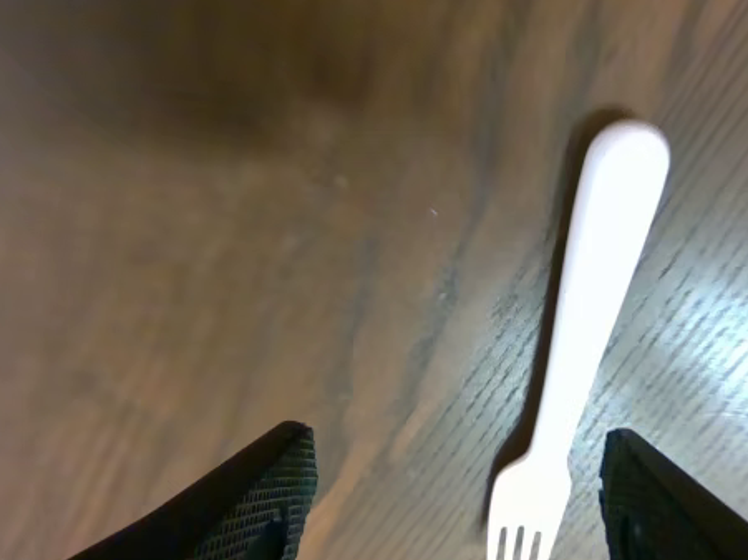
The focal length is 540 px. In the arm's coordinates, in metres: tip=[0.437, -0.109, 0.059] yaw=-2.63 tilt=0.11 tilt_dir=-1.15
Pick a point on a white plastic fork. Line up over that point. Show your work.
White plastic fork: pixel (627, 159)
Spot straight below the gripper: (453, 313)
Error right in the picture ≈ 0.047 m
Error up in the picture ≈ 0.046 m
Picture right, in the arm's axes = (cos(yaw), sin(yaw)) = (cos(-2.63), sin(-2.63)) = (-0.872, -0.490)
Picture up, in the arm's axes = (-sin(yaw), cos(yaw)) = (0.490, -0.872)
Move = error right × picture right + error up × picture up = 0.047 × (-0.872, -0.490) + 0.046 × (0.490, -0.872) = (-0.018, -0.063) m
Goal = tip + move = (0.437, -0.109) + (-0.018, -0.063) = (0.419, -0.172) m
Distance to move = √((-0.018)² + (-0.063)²) = 0.066 m
Lined up before moving (within 0.02 m)? 0.066 ≥ 0.02, so no
